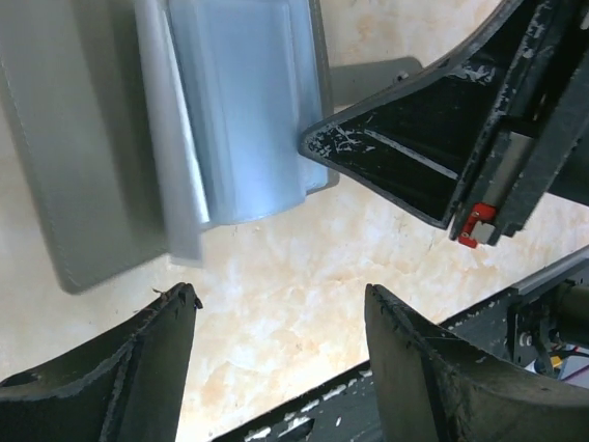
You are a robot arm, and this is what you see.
Should the TCP slide left or right to align with the grey card holder @ (59, 29)? -> left
How far should I advance the hand so its fingertips are level with the grey card holder @ (59, 29)? Measure in cm. -> 8.0
